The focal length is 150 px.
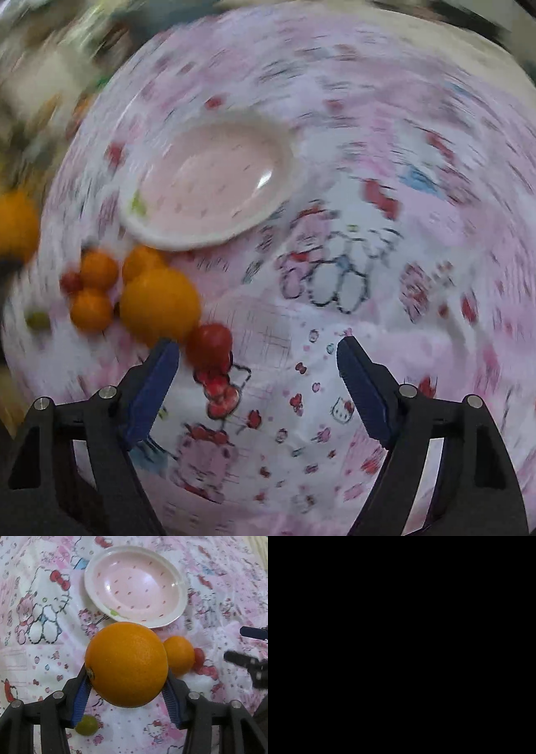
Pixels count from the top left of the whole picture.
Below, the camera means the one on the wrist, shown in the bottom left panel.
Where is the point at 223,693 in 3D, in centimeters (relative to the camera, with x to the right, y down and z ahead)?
(16.7, 9.5, 23.5)

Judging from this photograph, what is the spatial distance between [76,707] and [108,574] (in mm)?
263

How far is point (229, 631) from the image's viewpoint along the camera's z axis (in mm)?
312

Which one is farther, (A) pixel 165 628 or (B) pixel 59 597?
(A) pixel 165 628

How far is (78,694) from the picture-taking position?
0.079 meters

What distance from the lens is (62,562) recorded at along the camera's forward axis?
231 mm

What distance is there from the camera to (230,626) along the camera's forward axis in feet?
1.046

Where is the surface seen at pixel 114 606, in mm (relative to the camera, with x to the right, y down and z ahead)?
(-33, -67, 253)

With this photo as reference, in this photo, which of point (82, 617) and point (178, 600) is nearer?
point (82, 617)

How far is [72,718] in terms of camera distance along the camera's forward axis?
0.208 feet

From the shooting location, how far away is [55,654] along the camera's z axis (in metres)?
0.191

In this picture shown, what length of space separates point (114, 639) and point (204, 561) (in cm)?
42.8

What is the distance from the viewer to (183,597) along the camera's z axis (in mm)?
276

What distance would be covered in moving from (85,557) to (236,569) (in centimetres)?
48.0

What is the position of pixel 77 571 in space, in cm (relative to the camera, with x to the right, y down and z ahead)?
(-10.5, -13.4, 24.0)

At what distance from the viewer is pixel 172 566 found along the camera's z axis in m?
0.292

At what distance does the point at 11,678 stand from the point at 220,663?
361mm

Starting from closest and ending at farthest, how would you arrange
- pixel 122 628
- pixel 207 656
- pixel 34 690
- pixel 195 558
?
pixel 122 628 → pixel 34 690 → pixel 207 656 → pixel 195 558

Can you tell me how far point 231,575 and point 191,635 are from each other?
28.1 cm

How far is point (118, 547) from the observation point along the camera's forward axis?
27.1 cm

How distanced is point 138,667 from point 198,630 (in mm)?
230

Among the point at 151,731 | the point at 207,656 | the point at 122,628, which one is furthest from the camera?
the point at 207,656

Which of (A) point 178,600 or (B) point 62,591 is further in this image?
(A) point 178,600
